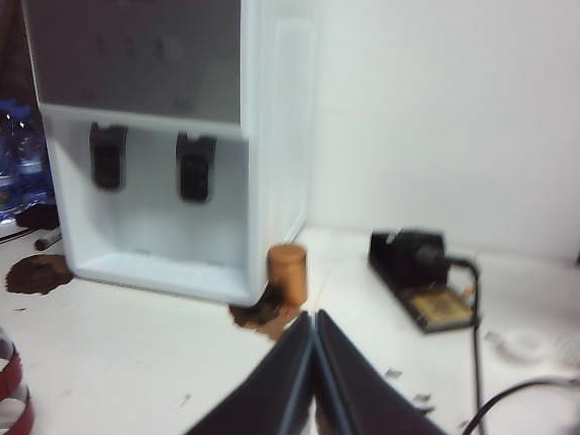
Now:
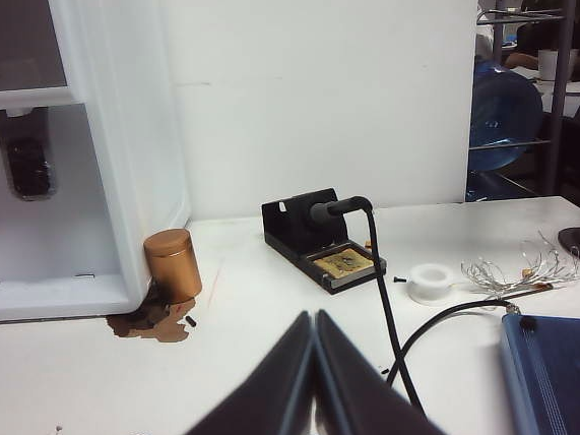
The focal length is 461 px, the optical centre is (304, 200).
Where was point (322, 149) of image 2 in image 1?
[439, 186]
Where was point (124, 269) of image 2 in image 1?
[249, 270]
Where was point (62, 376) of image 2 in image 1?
[192, 351]
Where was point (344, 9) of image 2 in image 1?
[490, 60]
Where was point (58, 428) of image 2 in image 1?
[187, 396]
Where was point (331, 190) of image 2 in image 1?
[439, 238]
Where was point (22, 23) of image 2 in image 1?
[215, 70]
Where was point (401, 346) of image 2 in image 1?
[483, 403]
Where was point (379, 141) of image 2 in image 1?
[498, 189]
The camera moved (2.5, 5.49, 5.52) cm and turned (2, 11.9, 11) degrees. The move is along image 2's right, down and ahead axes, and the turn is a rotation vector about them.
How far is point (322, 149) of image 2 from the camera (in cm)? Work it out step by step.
Same point in image 1: (439, 186)
Lens distortion: small
Corrected for the turn = (439, 186) rotated by (-2, -11.9, -11) degrees = (337, 187)
Parallax in y = 187 - 149 = 38 px
Pixels from centre = 187 - 200 = -13 px
Depth = (focal length × move down - pixels from centre × move ahead) / parallax = (461 × 5.49 - (-13) × 5.52) / 38 = (2530.89 - (-71.76)) / 38 = 2602.65 / 38 = 68.5 cm
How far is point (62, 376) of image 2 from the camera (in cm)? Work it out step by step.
Same point in image 1: (192, 351)
Lens distortion: small
Corrected for the turn = (192, 351) rotated by (-2, -11.9, -11) degrees = (118, 410)
Parallax in x = 118 - 62 = 56 px
Pixels from centre = 118 - 304 = -186 px
Depth = (focal length × move right - pixels from centre × move ahead) / parallax = (461 × 2.5 - (-186) × 5.52) / 56 = (1152.5 - (-1026.72)) / 56 = 2179.22 / 56 = 38.9 cm
